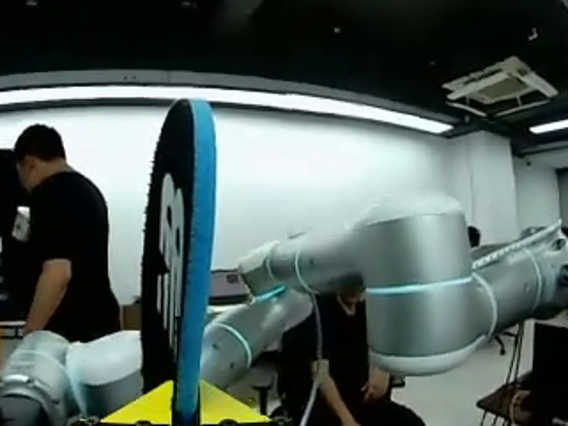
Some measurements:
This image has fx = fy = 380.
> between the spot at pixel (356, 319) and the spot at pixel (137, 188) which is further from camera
spot at pixel (137, 188)
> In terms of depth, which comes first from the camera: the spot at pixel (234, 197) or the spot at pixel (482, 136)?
spot at pixel (234, 197)
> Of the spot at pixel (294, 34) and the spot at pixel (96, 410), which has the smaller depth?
spot at pixel (96, 410)
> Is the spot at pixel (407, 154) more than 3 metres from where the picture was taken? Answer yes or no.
yes
